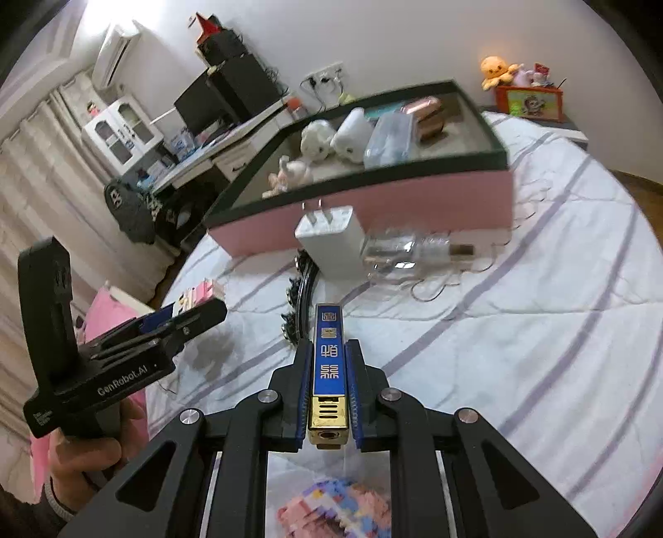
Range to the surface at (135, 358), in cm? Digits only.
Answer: 9.9
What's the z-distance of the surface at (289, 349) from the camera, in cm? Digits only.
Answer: 16.9
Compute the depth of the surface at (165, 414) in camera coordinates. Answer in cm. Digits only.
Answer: 18.0
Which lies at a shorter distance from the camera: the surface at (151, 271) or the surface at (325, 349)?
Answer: surface at (325, 349)
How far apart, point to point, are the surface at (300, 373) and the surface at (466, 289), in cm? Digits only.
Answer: 10.7
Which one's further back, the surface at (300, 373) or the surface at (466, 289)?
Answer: surface at (466, 289)
